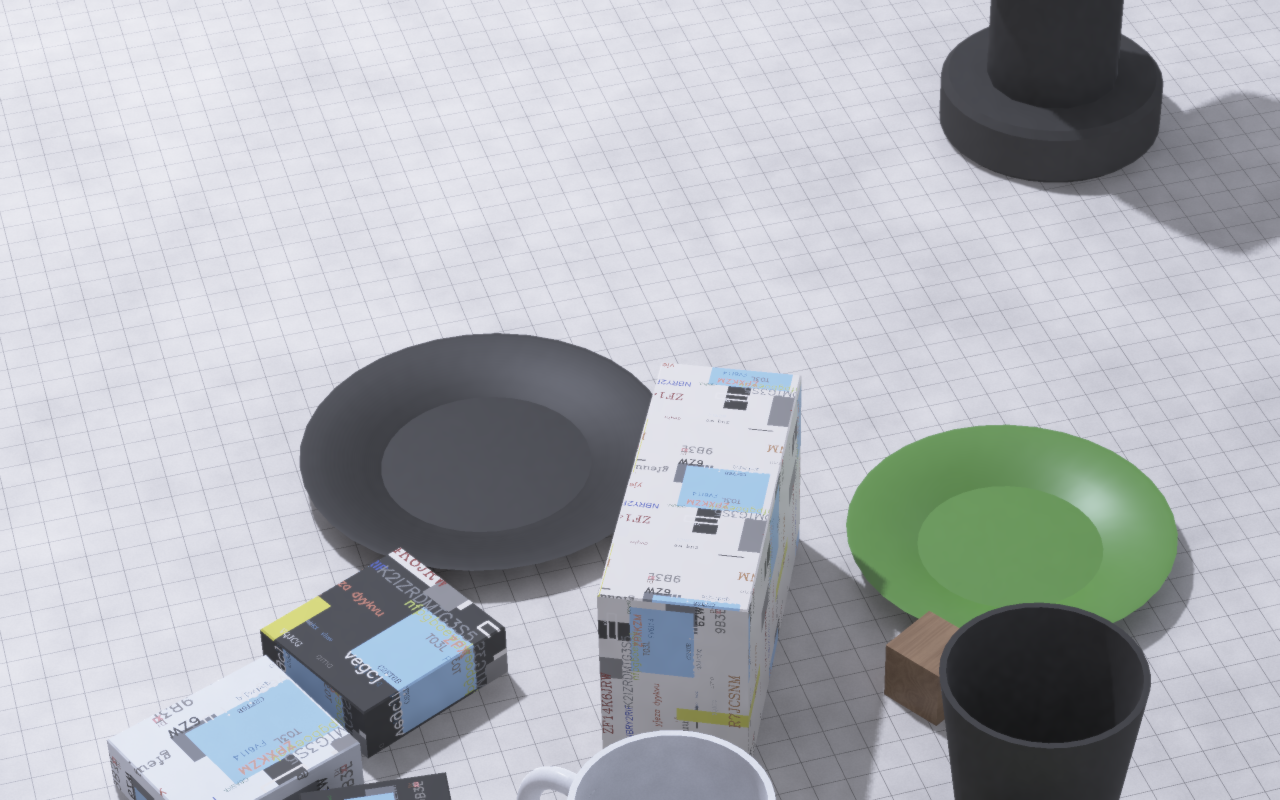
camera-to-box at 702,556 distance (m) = 1.49
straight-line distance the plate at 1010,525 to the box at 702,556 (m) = 0.22
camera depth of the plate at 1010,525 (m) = 1.65
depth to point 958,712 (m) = 1.40
